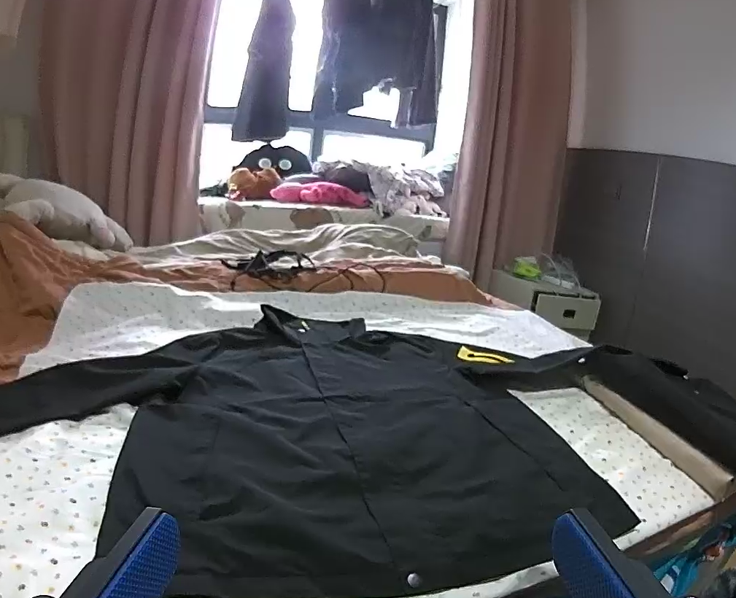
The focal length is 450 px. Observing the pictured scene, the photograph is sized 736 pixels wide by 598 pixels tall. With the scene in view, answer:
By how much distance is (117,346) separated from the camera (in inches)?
31.83

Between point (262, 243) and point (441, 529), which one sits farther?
point (262, 243)

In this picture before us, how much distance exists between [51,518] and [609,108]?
256.3cm

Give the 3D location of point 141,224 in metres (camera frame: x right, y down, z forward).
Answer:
(-0.947, -0.347, 1.722)

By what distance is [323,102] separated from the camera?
239.0 cm

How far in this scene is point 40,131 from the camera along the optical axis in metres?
1.46

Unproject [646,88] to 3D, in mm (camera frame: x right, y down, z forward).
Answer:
(1321, -1092, 1706)

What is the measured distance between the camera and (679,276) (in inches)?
60.69

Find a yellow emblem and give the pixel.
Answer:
(481, 356)

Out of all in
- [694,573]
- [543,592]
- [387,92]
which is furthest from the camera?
[387,92]

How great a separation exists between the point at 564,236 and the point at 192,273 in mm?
1873

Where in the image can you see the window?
(308, 37)

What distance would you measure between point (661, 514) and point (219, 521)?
21.04 inches

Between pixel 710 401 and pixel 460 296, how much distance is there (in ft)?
2.53

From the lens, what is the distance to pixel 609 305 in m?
1.91

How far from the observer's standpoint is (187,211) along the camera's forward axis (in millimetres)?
1775

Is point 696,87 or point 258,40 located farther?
point 258,40

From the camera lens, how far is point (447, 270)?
135.8 centimetres

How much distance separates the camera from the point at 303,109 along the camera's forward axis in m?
2.57
